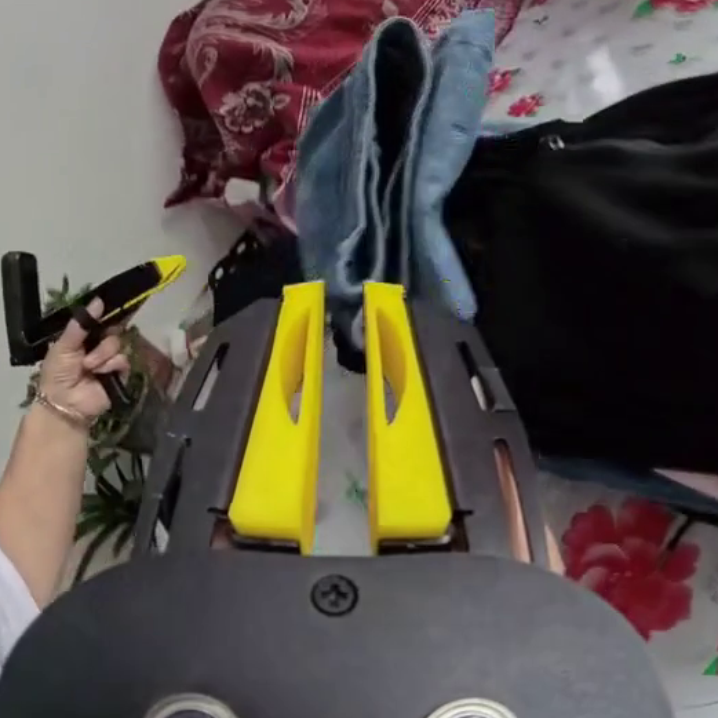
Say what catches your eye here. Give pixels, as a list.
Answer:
- jeans (389, 145)

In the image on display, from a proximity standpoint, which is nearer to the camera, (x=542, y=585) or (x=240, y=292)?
(x=542, y=585)

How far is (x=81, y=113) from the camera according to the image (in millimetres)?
704

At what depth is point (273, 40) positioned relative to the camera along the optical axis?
0.610 metres

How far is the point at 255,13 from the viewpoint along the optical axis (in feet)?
1.939

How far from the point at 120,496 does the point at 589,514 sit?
123.4cm

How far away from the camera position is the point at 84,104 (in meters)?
0.697

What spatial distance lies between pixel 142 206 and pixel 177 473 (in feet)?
3.581

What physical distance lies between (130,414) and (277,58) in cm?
80.4

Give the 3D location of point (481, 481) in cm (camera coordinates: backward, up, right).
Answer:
(-7.0, -2.3, 2.3)

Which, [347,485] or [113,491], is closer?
[347,485]

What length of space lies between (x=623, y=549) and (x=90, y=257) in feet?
3.922

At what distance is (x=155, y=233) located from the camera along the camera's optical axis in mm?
947

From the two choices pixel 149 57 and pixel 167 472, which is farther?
pixel 149 57

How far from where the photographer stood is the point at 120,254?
2.976 ft

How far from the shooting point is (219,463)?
0.070 m

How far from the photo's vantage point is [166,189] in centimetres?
92.2

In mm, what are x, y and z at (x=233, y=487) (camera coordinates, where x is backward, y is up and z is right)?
(-68, -24, -23)
